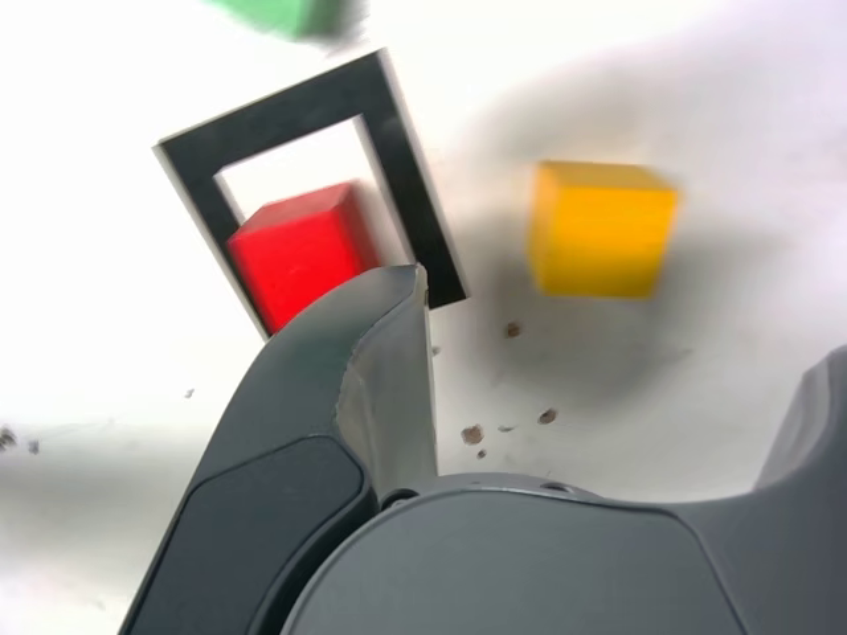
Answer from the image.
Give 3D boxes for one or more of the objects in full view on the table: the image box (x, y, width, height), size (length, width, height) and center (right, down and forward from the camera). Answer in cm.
1. yellow cube: [528, 161, 150, 137], [4.1, 4.1, 4.2], [6.2, -3.5, 19.4] cm
2. red cube: [228, 183, 151, 150], [4.4, 3.9, 4.0], [-4.3, -2.7, 20.1] cm

